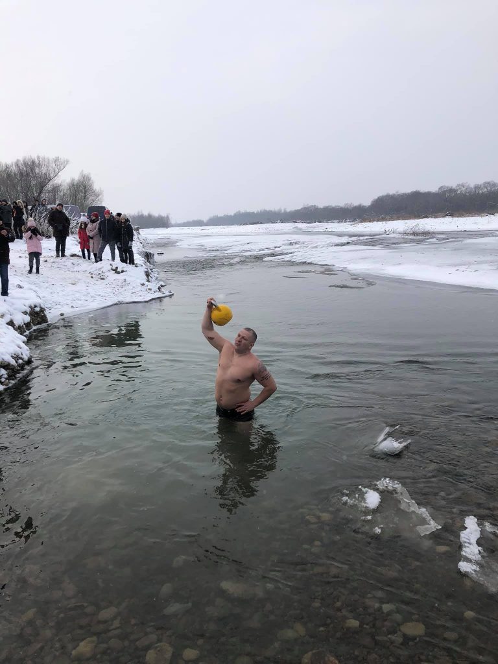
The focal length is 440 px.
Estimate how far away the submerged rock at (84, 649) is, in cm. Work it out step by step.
Edge pixels: (96, 637), (74, 658)
Real span ~ 17.7 cm
Span in pixels = sqrt((96 - 74)**2 + (658 - 637)**2) = 30 px
Depth = focal length * real span / span in pixels = 440 * 17.7 / 30 = 259.6 cm
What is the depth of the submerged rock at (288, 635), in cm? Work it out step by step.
Edge pixels: (277, 634), (299, 634)
Real span ~ 12.7 cm
Span in pixels = 299 - 277 = 22 px
Depth = focal length * real span / span in pixels = 440 * 12.7 / 22 = 254.0 cm
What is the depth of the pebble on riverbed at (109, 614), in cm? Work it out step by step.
Edge pixels: (97, 619), (117, 609)
Real span ~ 14.3 cm
Span in pixels = sqrt((117 - 97)**2 + (619 - 609)**2) = 22 px
Depth = focal length * real span / span in pixels = 440 * 14.3 / 22 = 286.0 cm
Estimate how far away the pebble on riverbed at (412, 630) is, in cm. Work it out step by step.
Edge pixels: (400, 629), (425, 629)
Real span ~ 15.3 cm
Span in pixels = 425 - 400 = 25 px
Depth = focal length * real span / span in pixels = 440 * 15.3 / 25 = 269.3 cm
